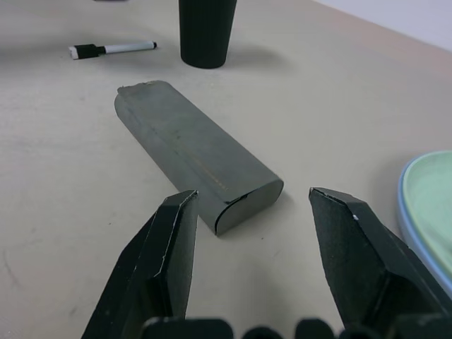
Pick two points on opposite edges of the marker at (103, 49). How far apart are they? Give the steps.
True size ~ 10.6 cm
Edges: (70, 53), (156, 44)
Size in pixels = sqrt((156 - 70)**2 + (53 - 44)**2) = 86 px
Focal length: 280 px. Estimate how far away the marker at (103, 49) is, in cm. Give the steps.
Depth = focal length * true size / size in pixels = 280 * 10.6 / 86 = 34.5 cm
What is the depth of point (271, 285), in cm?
15.5
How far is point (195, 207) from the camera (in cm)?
10.3
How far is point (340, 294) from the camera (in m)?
0.078
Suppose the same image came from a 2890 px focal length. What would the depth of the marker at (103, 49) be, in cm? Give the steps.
Depth = focal length * true size / size in pixels = 2890 * 10.6 / 86 = 356.2 cm
